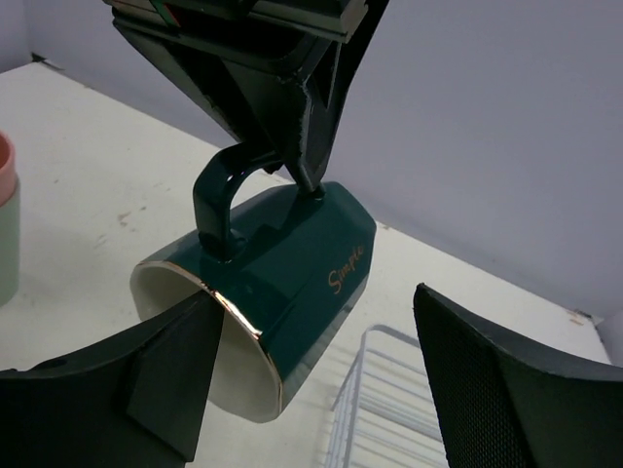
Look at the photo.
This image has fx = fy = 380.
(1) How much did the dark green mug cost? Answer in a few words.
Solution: Can't tell from the photo.
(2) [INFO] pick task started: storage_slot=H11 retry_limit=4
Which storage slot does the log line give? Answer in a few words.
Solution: Slot H11
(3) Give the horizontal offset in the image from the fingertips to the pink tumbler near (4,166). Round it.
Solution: 22 cm to the left
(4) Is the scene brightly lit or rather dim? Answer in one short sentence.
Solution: The scene is rather dim, with soft, greyish light.
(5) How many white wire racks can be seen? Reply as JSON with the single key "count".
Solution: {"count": 1}
